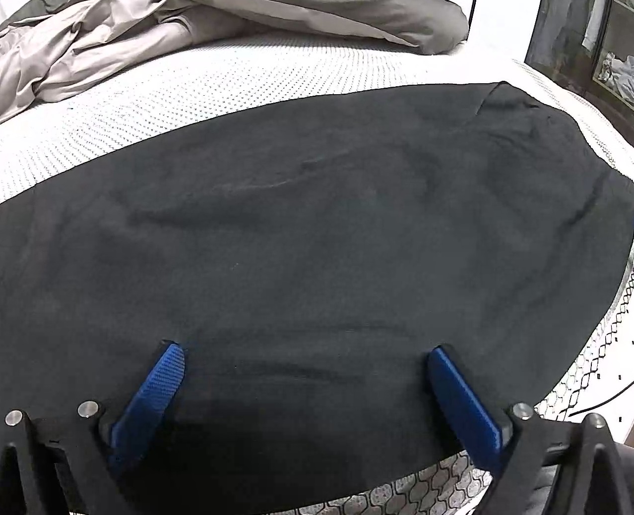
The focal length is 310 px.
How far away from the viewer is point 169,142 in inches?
8.04

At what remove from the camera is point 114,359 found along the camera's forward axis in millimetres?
108

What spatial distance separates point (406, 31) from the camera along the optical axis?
499 millimetres

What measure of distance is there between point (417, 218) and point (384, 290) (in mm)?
55

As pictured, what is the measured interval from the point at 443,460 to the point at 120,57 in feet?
2.487

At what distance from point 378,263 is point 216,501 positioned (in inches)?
5.10

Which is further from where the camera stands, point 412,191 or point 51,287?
point 412,191

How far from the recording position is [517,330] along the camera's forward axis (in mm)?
131

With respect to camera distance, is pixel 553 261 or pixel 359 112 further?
pixel 359 112

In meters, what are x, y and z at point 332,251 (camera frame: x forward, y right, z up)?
(0.152, 0.007, 0.003)

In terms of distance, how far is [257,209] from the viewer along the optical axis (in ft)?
0.539

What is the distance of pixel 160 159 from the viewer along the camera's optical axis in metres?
0.193

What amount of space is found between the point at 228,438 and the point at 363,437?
0.169 feet

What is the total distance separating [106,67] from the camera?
421 mm

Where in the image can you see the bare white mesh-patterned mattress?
(225, 91)

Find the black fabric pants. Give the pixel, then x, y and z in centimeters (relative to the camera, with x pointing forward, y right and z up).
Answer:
(294,245), at (15.1, -1.1, 0.6)

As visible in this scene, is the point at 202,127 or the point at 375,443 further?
the point at 202,127

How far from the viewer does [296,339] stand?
12.2 cm

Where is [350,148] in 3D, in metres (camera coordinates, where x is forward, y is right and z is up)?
(0.205, 0.024, 0.077)
